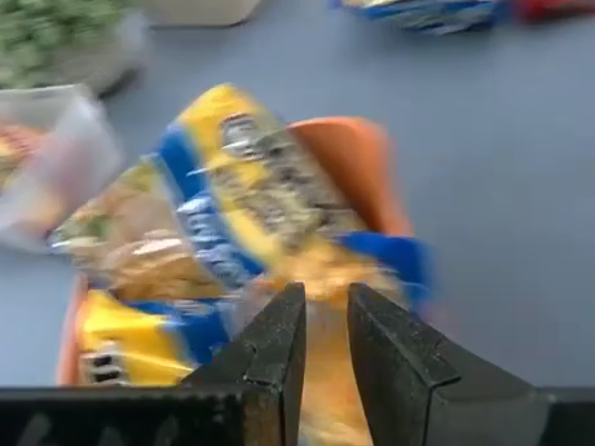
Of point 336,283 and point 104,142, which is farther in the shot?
point 104,142

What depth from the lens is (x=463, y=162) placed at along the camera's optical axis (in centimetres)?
25.7

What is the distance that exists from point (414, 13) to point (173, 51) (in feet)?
0.864

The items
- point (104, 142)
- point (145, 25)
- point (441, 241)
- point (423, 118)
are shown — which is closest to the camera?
point (441, 241)

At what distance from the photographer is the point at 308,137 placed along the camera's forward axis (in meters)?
0.199

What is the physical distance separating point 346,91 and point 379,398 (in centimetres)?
28.5

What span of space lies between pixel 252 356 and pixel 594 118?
0.270 m

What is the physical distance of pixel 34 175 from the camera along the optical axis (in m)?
0.287

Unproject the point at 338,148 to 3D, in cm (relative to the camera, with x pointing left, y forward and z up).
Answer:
(-1.9, 19.5, 3.5)

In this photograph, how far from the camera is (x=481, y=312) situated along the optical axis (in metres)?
0.203

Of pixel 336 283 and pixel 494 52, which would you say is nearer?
pixel 336 283

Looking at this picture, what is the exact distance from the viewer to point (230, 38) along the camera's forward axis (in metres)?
0.433

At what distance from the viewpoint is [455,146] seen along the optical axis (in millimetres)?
266

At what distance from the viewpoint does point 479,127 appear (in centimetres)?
26.9

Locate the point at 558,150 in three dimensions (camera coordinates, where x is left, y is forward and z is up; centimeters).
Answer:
(-14.9, 24.2, 4.2)

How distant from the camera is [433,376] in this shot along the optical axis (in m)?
0.061

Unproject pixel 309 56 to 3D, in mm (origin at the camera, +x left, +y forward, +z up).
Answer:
(-11, 372, 148)

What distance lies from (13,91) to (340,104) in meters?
0.280

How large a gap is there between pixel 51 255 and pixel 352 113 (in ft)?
0.837

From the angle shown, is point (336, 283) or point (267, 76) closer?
point (336, 283)

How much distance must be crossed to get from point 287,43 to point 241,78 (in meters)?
0.057

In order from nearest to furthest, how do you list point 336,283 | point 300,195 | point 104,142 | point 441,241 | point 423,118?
point 336,283 < point 300,195 < point 441,241 < point 423,118 < point 104,142

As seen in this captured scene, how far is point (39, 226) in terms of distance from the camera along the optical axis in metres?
0.298
